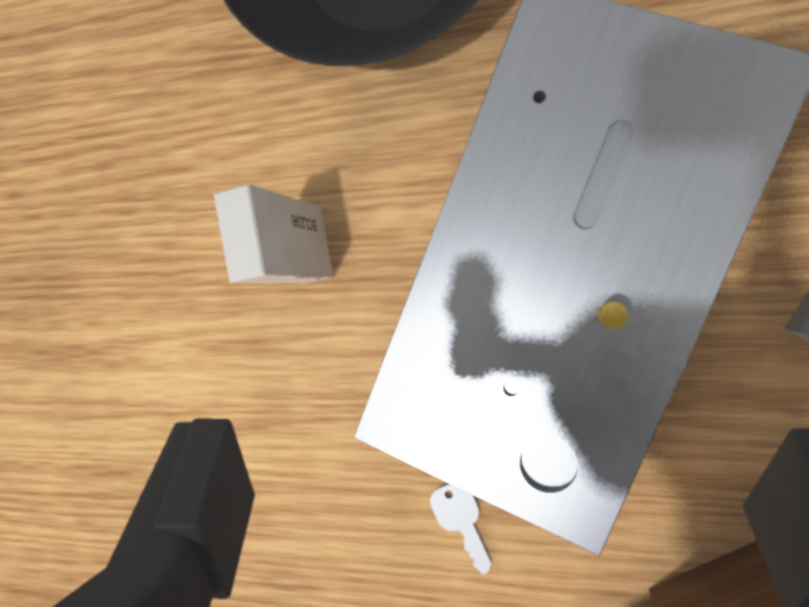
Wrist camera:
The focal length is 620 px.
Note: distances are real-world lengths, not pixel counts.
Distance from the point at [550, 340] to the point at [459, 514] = 9.5 centimetres
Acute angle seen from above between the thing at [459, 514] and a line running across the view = 64°
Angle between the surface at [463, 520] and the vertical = 88°
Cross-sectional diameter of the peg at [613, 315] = 0.9 centimetres
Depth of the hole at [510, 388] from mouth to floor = 0.5 centimetres
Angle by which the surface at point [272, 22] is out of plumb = 35°
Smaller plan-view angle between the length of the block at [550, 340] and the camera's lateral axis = 68°
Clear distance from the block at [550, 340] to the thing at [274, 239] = 4.4 centimetres
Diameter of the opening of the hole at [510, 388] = 0.7 centimetres
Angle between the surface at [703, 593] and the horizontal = 90°
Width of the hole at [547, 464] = 2.2 centimetres
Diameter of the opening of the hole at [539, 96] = 0.5 centimetres
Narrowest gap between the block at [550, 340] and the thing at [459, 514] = 0.9 centimetres
